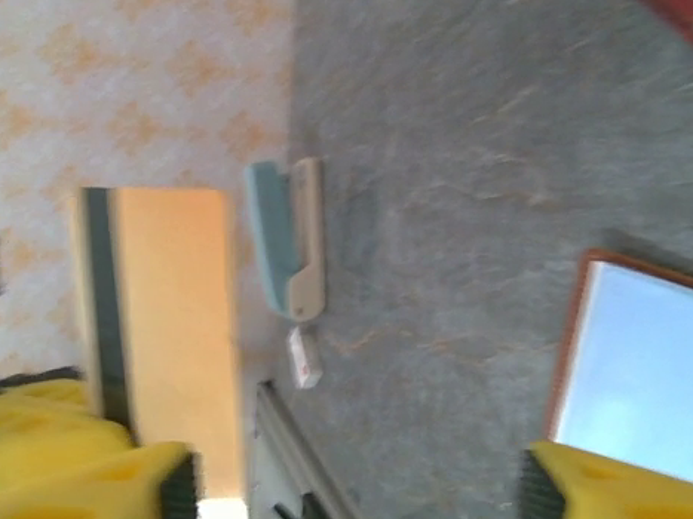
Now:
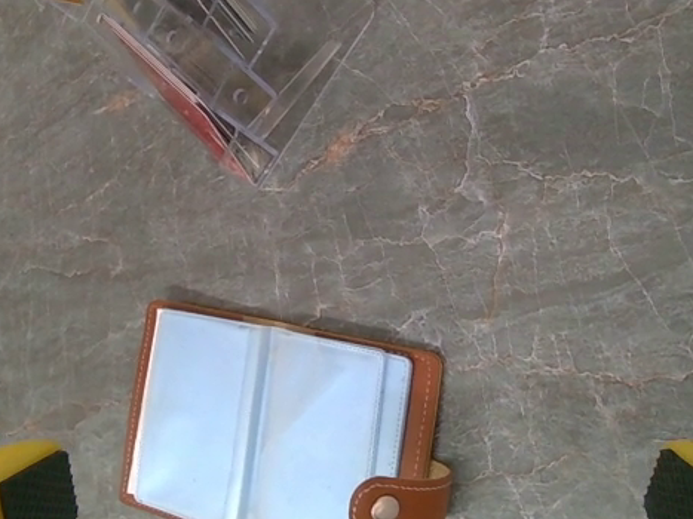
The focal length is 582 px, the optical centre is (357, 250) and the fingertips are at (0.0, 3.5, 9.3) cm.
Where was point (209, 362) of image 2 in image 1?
[670, 343]
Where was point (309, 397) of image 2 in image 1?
out of view
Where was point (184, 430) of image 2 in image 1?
[629, 417]
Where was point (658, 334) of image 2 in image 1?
out of view
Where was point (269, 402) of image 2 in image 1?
out of view
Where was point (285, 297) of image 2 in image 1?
out of view
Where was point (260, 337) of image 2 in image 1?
out of view
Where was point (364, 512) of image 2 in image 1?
out of view
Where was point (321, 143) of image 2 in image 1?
out of view
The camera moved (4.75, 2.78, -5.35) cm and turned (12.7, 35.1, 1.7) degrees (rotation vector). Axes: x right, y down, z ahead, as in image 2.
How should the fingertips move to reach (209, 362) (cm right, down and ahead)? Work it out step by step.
In image 1: (670, 343)
Lens distortion: small
Corrected for the turn = (670, 343) rotated by (-12.7, -35.1, -1.7) degrees = (296, 462)
Disparity in y = 462 - 362 = 100 px
Pixels from centre = 462 - 250 = 212 px
Depth = (focal length * move down - pixels from centre * move ahead) / disparity = (582 * 2.78 - 212 * (-5.35)) / 100 = (1617.96 - (-1134.2)) / 100 = 2752.16 / 100 = 27.5 cm
Right of the camera = (x - centre x) * depth / focal length = (209 - 357) * 27.5 / 582 = -7.0 cm
Down from the camera = (y - centre y) * depth / focal length = (362 - 250) * 27.5 / 582 = 5.3 cm
Offset = (right, down, depth) - fingertips = (-7.0, 5.3, 27.5) - (0.0, 3.5, 9.3) = (-7.0, 1.8, 18.2) cm
Would the fingertips close on that exact spot? no
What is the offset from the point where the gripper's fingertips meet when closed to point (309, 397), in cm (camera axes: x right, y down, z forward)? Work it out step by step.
In image 1: out of view, so can't triangulate
Depth by eye: about 24.5 cm
Right of the camera = (x - centre x) * depth / focal length = (309 - 357) * 24.5 / 582 = -2.0 cm
Down from the camera = (y - centre y) * depth / focal length = (397 - 250) * 24.5 / 582 = 6.2 cm
Offset = (right, down, depth) - fingertips = (-2.0, 6.2, 24.5) - (0.0, 3.5, 9.3) = (-2.0, 2.7, 15.2) cm
Would the fingertips close on that exact spot? no
